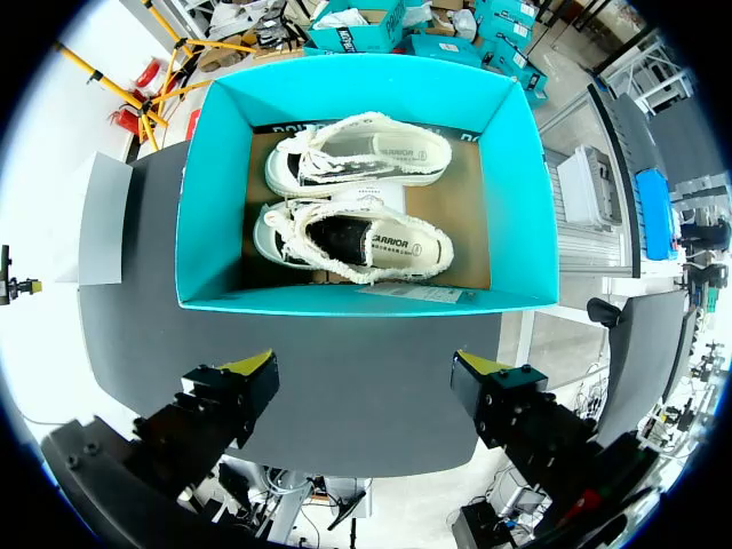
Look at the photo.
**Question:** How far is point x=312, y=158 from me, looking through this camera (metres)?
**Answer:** about 0.261 metres

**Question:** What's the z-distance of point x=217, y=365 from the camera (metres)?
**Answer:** about 0.347 metres

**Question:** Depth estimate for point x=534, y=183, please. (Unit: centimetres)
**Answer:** about 21.7 centimetres

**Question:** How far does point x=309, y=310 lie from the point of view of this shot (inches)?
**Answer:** about 7.7 inches

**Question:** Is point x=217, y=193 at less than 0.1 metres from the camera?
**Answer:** no

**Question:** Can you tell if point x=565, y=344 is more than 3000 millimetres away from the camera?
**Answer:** no

